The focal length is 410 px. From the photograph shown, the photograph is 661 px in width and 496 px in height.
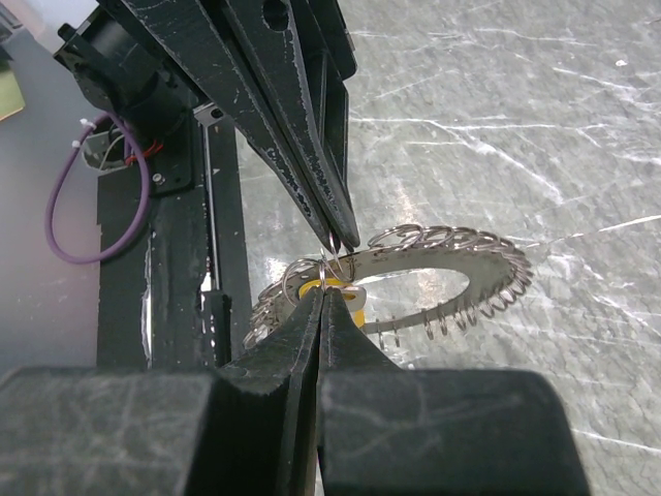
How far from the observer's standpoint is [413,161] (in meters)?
0.424

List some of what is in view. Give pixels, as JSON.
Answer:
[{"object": "yellow key", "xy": [358, 318]}]

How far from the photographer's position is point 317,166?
0.139m

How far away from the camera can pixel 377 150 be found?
43.6cm

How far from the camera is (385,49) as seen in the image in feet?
1.607

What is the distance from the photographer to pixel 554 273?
1.182 feet

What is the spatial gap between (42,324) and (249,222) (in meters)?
0.233

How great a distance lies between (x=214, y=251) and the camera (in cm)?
41.7

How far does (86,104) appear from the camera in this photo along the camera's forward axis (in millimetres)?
520

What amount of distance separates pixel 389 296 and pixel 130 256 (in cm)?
27.2

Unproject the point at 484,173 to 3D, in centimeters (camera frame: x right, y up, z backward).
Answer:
(14.8, 7.3, -40.7)

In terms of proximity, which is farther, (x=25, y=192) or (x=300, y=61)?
(x=25, y=192)

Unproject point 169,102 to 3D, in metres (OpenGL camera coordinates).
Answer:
(-0.188, 0.160, -0.451)

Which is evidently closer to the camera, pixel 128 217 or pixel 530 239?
pixel 530 239

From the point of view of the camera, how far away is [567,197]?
0.385 metres

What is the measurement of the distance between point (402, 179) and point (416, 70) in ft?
0.482

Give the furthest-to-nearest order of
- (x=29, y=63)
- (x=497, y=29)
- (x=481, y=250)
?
(x=29, y=63), (x=497, y=29), (x=481, y=250)

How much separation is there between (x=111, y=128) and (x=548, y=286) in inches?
20.29
